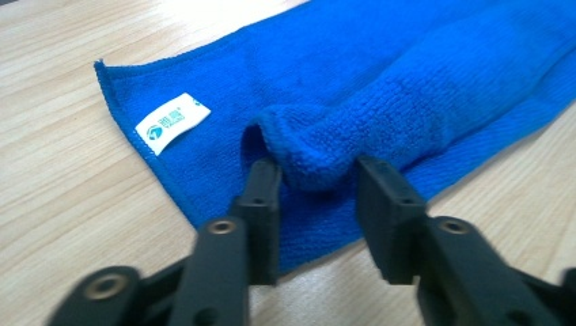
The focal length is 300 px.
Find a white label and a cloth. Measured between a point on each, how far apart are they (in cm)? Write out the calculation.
White label: pixel (170, 122), depth ≈ 15.2 cm
Cloth: pixel (408, 82), depth ≈ 12.2 cm
Offset across the image ≈ 11.1 cm
Depth offset = 15.2 − 12.2 = 3.0 cm
Distance = √(offset across the image² + depth offset²) = √(11.1² + 3.0²) = 11.5 cm
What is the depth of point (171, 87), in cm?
16.6
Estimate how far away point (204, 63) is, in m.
0.179
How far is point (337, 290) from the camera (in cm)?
11.3
